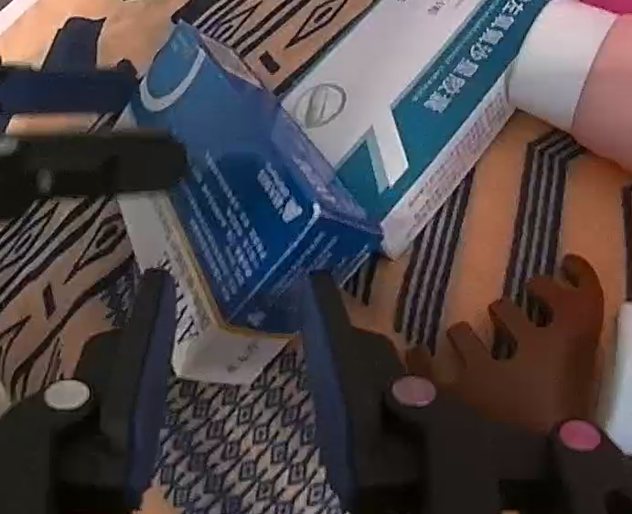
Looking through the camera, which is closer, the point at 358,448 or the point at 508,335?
the point at 358,448

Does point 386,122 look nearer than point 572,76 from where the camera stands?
No

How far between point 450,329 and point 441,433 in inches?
2.51

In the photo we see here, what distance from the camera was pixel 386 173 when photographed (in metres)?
0.156

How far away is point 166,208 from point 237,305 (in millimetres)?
44

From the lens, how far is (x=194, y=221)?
0.488 feet

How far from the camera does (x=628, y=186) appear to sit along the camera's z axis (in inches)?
5.74

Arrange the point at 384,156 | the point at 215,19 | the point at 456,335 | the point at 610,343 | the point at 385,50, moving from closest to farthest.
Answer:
the point at 610,343
the point at 456,335
the point at 384,156
the point at 385,50
the point at 215,19

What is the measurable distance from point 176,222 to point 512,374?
0.317 ft

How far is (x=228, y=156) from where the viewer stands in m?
0.147

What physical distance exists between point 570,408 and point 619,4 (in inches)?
5.24

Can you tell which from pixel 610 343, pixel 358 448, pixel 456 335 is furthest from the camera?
pixel 456 335

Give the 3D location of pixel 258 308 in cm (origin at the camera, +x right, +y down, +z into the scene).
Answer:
(-1.4, 1.2, 13.5)

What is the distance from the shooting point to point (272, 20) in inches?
9.56

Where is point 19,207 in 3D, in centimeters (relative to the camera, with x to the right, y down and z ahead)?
(-7.2, -1.0, 12.5)

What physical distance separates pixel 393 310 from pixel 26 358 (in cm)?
13.2

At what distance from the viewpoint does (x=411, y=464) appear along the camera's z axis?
0.253 ft

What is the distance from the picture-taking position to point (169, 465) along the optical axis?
150mm

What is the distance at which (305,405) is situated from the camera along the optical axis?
14.8 cm

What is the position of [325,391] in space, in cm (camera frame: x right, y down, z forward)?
(0.2, 2.3, 9.3)

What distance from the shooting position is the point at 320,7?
0.235 meters

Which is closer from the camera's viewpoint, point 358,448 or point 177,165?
point 358,448
